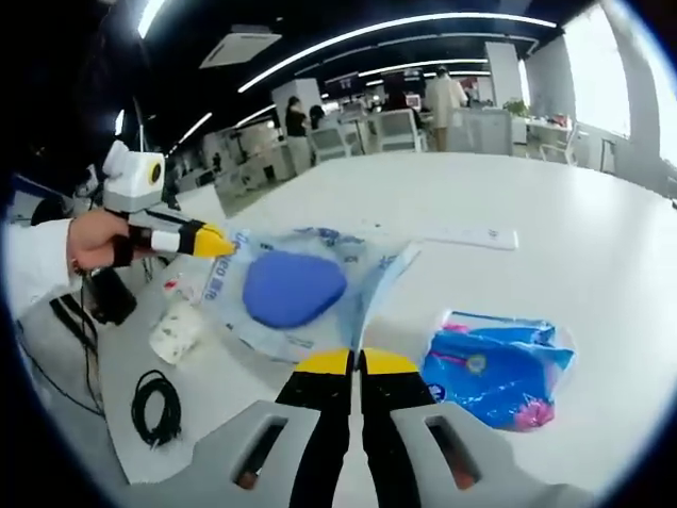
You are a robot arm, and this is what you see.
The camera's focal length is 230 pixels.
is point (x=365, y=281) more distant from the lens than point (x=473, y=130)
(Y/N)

N

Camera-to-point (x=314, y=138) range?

2.602 metres

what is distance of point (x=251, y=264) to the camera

0.227 metres

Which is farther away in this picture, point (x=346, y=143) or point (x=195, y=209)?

point (x=346, y=143)

